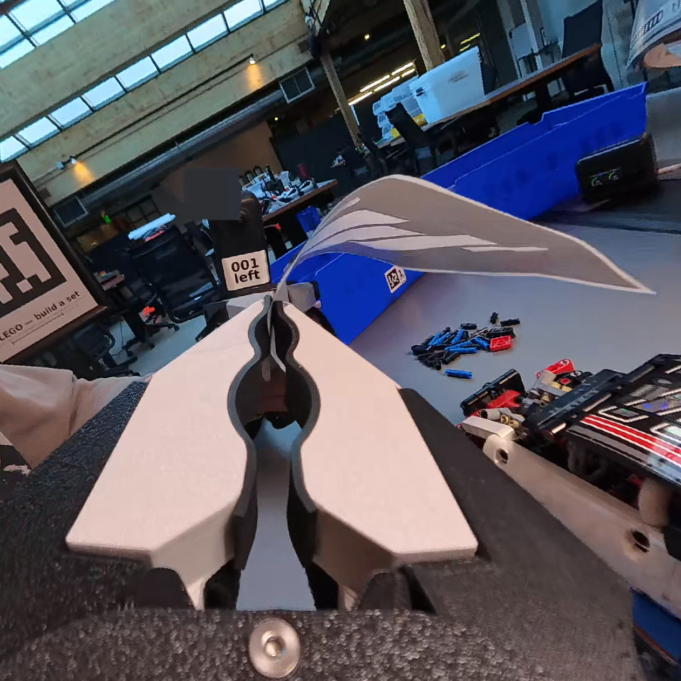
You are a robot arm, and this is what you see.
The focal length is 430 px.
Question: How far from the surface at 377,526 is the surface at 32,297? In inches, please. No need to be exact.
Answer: I get 35 inches.

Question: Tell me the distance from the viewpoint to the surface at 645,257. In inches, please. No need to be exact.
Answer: Roughly 17 inches from the viewpoint.

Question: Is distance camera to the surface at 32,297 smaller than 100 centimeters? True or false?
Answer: True

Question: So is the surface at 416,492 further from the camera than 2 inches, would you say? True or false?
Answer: True

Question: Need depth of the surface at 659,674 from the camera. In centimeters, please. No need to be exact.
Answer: 17 centimeters from the camera.

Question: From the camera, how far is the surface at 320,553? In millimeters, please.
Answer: Estimated at 74 millimeters.

